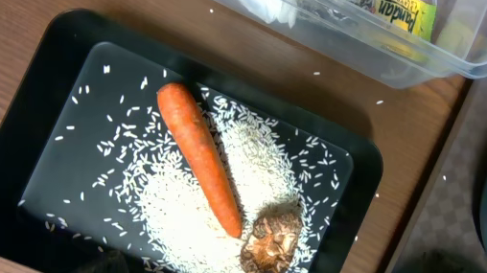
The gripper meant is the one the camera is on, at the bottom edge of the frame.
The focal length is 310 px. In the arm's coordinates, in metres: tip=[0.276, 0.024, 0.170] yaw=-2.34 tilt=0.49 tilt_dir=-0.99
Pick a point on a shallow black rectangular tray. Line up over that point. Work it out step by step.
Shallow black rectangular tray: pixel (1, 233)
Going straight down, the gripper lands at: (251, 199)
Offset right in the picture ≈ -0.198 m
Offset up in the picture ≈ -0.026 m
Picture right, in the arm's axes = (cos(yaw), sin(yaw)) = (cos(-2.34), sin(-2.34)) = (-0.696, -0.718)
Picture up, in the arm's axes = (-sin(yaw), cos(yaw)) = (0.718, -0.696)
Move = offset right × picture right + offset up × picture up = -0.198 × (-0.696, -0.718) + (-0.026) × (0.718, -0.696) = (0.119, 0.160) m
Target = tip + move = (0.276, 0.024) + (0.119, 0.160) = (0.395, 0.184) m
Length of the move = √(0.119² + 0.160²) = 0.199 m
Already lined up (within 0.02 m)? 0.199 ≥ 0.02, so no
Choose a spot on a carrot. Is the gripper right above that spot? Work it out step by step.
Carrot: pixel (182, 118)
Going straight down, the gripper lands at: (251, 199)
Offset right in the picture ≈ -0.056 m
Offset up in the picture ≈ 0.066 m
Picture right, in the arm's axes = (cos(yaw), sin(yaw)) = (cos(-2.34), sin(-2.34)) = (-0.696, -0.718)
Picture up, in the arm's axes = (-sin(yaw), cos(yaw)) = (0.718, -0.696)
Move = offset right × picture right + offset up × picture up = -0.056 × (-0.696, -0.718) + 0.066 × (0.718, -0.696) = (0.086, -0.006) m
Target = tip + move = (0.276, 0.024) + (0.086, -0.006) = (0.362, 0.018) m
Length of the move = √(0.086² + (-0.006)²) = 0.086 m
Lined up (within 0.02 m)? 0.086 ≥ 0.02, so no
